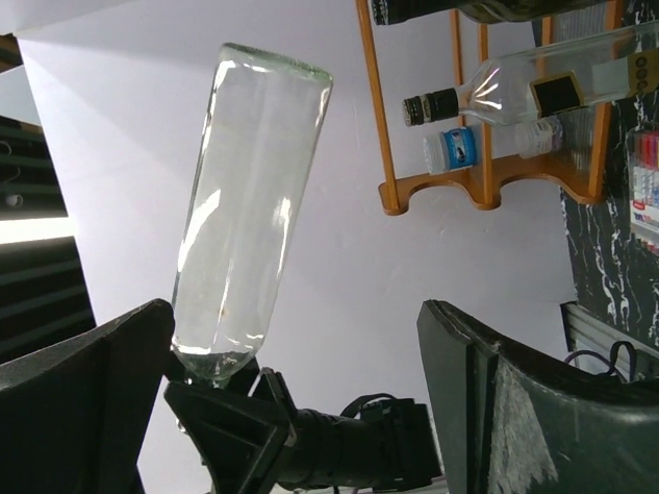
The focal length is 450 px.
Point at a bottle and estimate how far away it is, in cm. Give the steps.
Position in the image: (554, 78)
Endpoints: (552, 44), (568, 109)
Span in the image = sqrt((568 - 552)^2 + (109 - 44)^2) = 67 px
True span ≈ 6.2 cm
Distance from the camera = focal length * true span / span in the image = 450 * 6.2 / 67 = 41.6 cm
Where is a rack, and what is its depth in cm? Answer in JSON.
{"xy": [480, 179], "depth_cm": 70.0}
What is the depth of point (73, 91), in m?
0.891
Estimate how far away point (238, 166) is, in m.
0.242
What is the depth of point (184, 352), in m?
0.290
